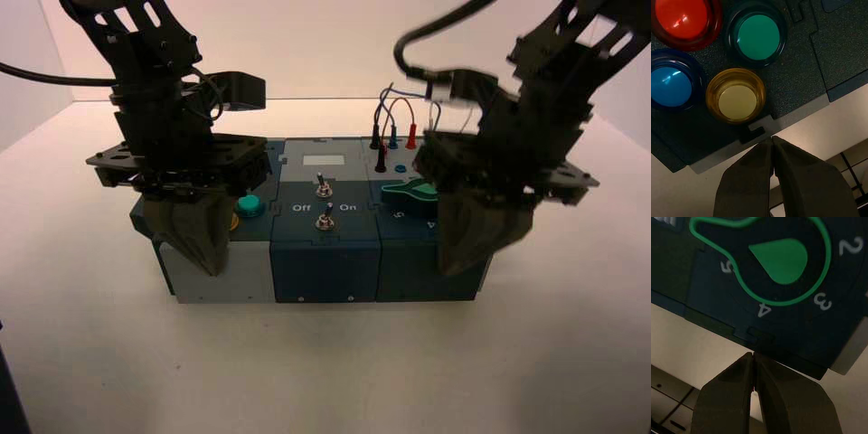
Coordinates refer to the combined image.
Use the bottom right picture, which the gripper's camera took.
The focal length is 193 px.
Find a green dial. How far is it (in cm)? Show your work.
Pixel: (780, 260)
Edges: (762, 266), (807, 257)
Apparent size = √((807 - 762)² + (266 - 257)²) = 46 px
True size ≈ 1.9 cm
Depth = focal length × true size / apparent size = 193 × 1.9 / 46 = 8.0 cm
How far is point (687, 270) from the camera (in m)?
0.12
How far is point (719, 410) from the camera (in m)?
0.07
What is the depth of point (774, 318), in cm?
11.3
